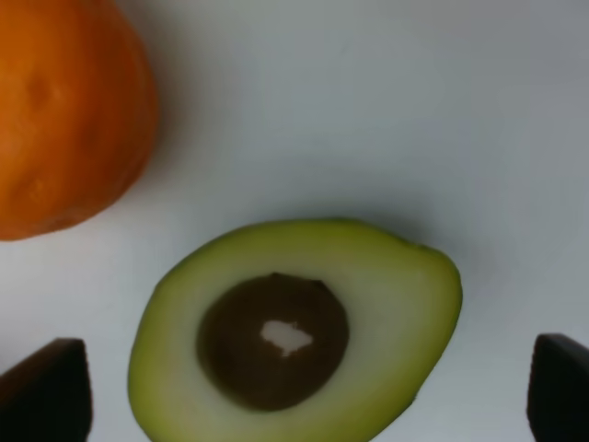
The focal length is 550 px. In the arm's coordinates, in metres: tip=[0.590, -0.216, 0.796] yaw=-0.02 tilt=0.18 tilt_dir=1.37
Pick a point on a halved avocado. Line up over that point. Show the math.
Halved avocado: pixel (296, 332)
Spot straight below the gripper: (309, 328)
Error right in the picture ≈ -0.004 m
Error up in the picture ≈ -0.001 m
Picture right, in the arm's axes = (cos(yaw), sin(yaw)) = (cos(-0.02), sin(-0.02)) = (1.000, -0.020)
Picture up, in the arm's axes = (-sin(yaw), cos(yaw)) = (0.020, 1.000)
Move = error right * picture right + error up * picture up = -0.004 * (1.000, -0.020) + (-0.001) * (0.020, 1.000) = (-0.004, -0.001) m
New position = tip + move = (0.590, -0.216) + (-0.004, -0.001) = (0.586, -0.217) m
Distance to move = sqrt((-0.004)^2 + (-0.001)^2) = 0.004 m
Lined up to begin with (within 0.02 m)? 0.004 < 0.02, so yes
